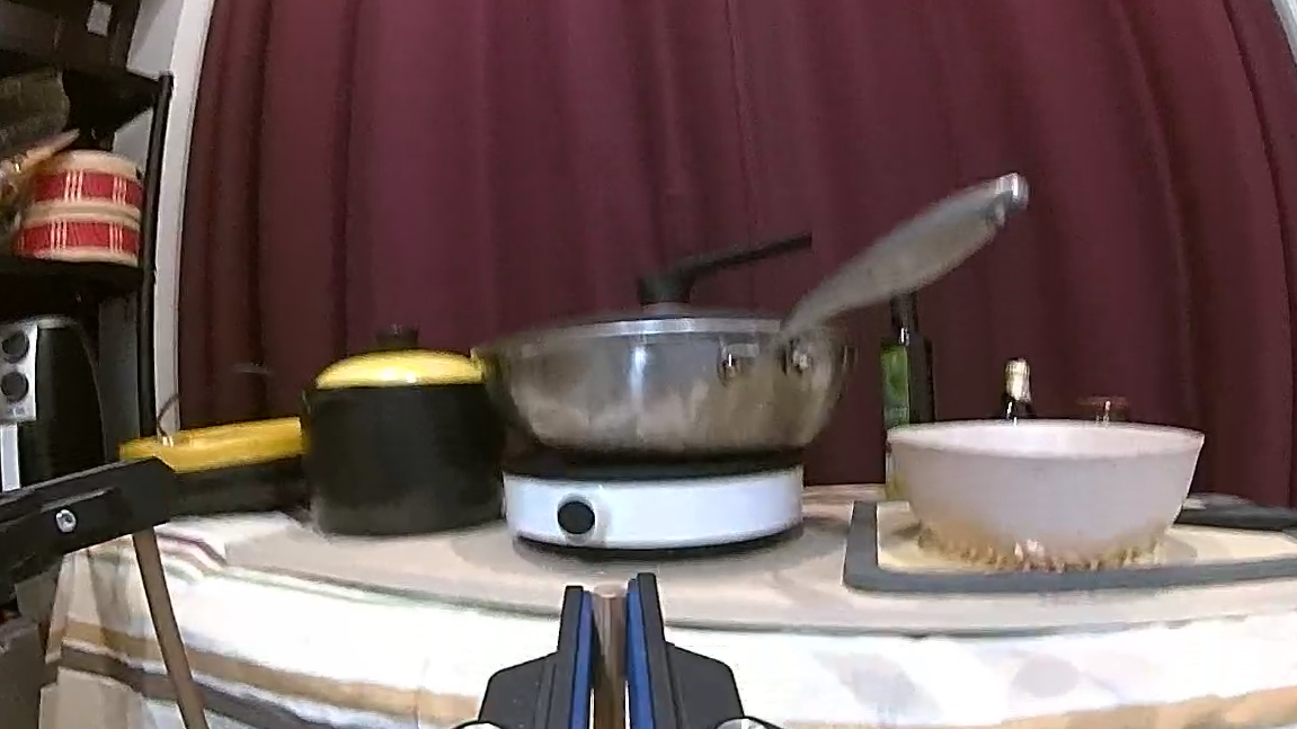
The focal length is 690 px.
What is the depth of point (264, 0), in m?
0.997
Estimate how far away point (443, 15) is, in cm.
94.3
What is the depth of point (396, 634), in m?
0.445
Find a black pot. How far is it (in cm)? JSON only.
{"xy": [406, 427], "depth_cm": 60.8}
